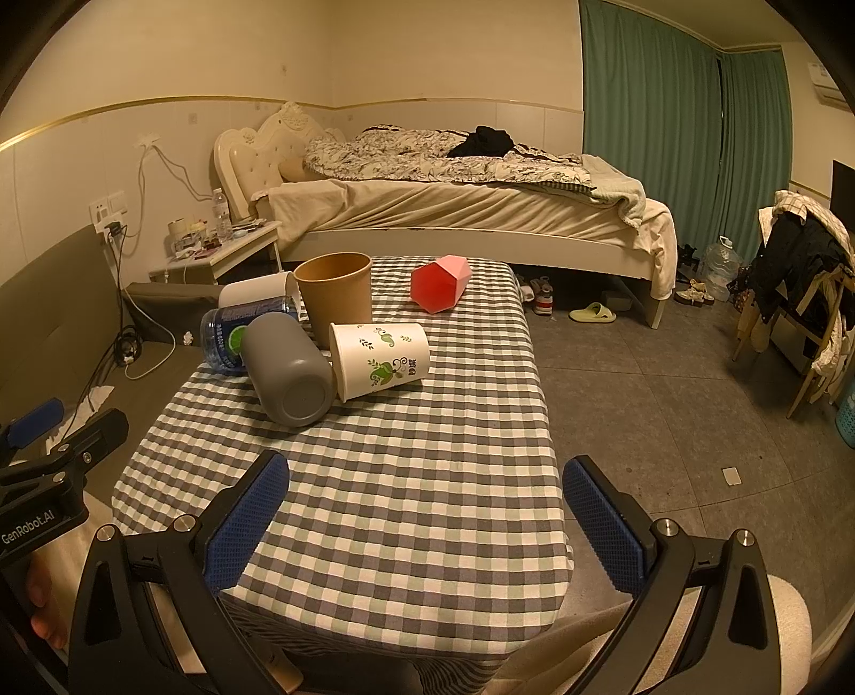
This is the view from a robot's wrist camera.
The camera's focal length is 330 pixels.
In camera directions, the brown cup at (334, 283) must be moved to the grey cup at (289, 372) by 0.6 in left, 3.4 in down and 2.9 in back.
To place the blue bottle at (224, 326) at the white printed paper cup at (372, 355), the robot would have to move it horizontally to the right in the image.
